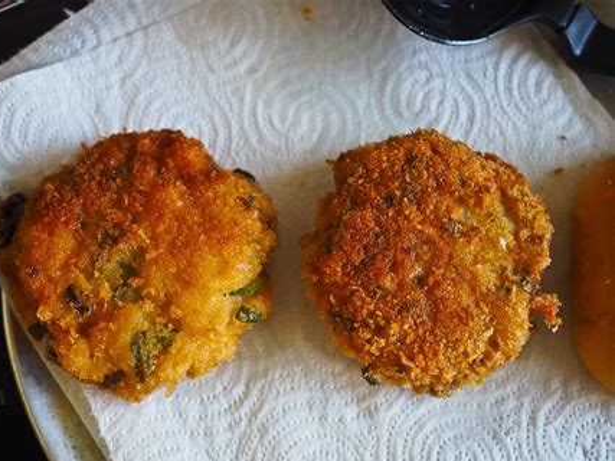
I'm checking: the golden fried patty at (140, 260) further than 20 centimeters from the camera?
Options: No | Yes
Yes
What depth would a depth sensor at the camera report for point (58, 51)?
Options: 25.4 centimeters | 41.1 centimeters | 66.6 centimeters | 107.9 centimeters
41.1 centimeters
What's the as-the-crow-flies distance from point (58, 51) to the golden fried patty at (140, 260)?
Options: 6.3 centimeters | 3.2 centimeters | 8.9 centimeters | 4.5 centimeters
8.9 centimeters
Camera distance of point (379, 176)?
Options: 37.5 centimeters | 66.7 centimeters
37.5 centimeters
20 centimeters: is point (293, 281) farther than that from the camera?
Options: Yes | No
Yes
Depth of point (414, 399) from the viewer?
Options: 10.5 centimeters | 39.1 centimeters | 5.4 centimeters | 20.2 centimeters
39.1 centimeters
